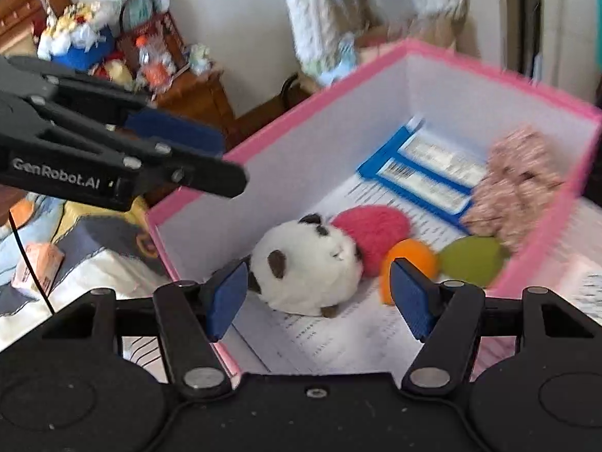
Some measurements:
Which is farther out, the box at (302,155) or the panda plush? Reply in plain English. The box is further.
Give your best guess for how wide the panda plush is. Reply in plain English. It measures about 75 millimeters.
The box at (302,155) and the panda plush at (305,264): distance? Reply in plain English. Straight line: 111 millimeters.
